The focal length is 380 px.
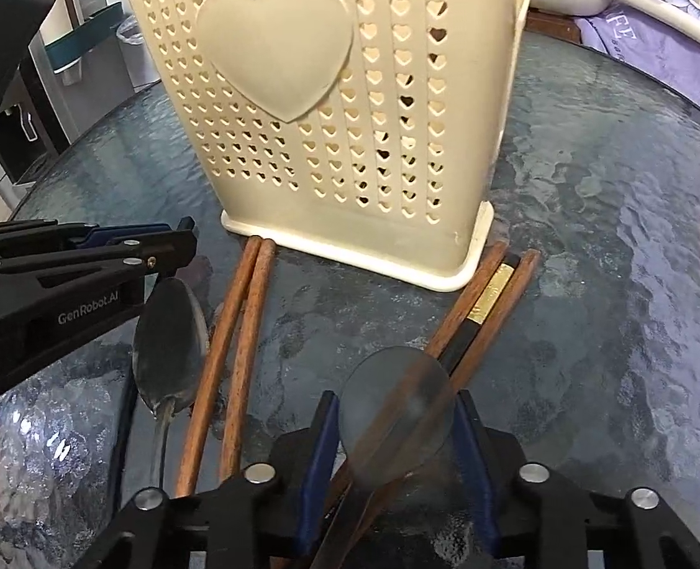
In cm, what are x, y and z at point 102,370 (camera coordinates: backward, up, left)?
(-15.6, -4.0, 12.3)

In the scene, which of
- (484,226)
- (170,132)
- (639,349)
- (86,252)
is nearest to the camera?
(86,252)

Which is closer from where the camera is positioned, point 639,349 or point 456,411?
point 456,411

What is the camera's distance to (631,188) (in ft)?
0.612

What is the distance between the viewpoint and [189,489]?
112mm

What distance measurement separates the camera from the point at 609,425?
11.2 centimetres

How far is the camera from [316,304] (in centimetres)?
16.1

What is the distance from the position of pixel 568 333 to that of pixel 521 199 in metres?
0.083

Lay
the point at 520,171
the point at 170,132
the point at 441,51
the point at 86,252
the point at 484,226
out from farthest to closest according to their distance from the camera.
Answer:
the point at 170,132 > the point at 520,171 > the point at 484,226 > the point at 86,252 > the point at 441,51

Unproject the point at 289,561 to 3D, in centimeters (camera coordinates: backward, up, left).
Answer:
(-9.9, -8.8, 2.3)

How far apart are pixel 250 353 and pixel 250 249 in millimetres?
54

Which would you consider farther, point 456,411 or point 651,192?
point 651,192

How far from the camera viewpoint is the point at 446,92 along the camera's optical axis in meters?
0.089

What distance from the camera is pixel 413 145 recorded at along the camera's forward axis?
10.9 cm

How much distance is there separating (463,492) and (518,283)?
0.085 metres

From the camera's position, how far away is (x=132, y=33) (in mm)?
593

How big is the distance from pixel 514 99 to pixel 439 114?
0.219 metres

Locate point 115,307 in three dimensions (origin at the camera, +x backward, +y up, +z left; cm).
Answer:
(-10.2, -0.6, 7.3)

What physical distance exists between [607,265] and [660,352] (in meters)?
0.051

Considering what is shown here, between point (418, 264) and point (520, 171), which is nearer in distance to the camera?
point (418, 264)

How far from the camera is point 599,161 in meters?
0.205

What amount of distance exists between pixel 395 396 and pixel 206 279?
113 millimetres

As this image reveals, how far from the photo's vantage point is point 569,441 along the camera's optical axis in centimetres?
11.2
